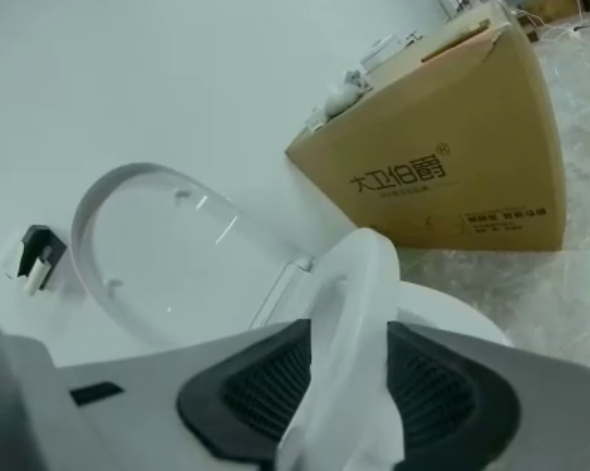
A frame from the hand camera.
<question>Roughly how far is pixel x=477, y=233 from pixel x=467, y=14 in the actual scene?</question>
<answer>Roughly 761 millimetres.</answer>
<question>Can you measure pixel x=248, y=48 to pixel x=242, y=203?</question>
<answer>Roughly 657 millimetres.</answer>
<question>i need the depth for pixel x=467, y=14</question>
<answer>Roughly 387 millimetres.</answer>
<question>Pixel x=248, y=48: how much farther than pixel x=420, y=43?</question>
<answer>Roughly 247 millimetres.</answer>
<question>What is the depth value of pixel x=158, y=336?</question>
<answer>Roughly 472 millimetres.</answer>
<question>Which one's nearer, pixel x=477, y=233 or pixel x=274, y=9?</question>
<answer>Pixel x=477, y=233.</answer>
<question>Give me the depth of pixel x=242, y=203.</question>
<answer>Roughly 799 millimetres.</answer>
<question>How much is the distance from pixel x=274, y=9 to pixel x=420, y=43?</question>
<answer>Roughly 761 millimetres.</answer>
